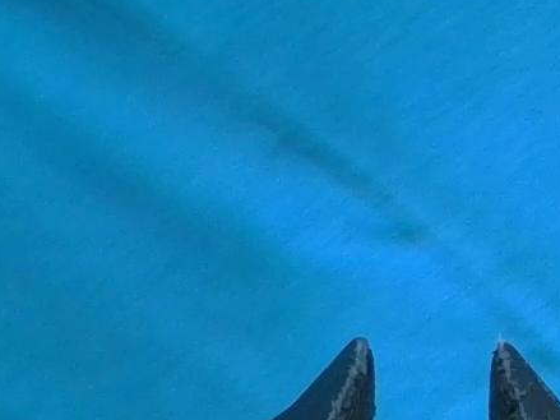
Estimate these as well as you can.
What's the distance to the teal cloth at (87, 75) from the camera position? roughly 20.8 cm
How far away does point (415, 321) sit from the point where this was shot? roughly 22.4 cm
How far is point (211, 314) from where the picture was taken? roughly 22.2 cm
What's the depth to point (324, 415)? roughly 10.5 cm
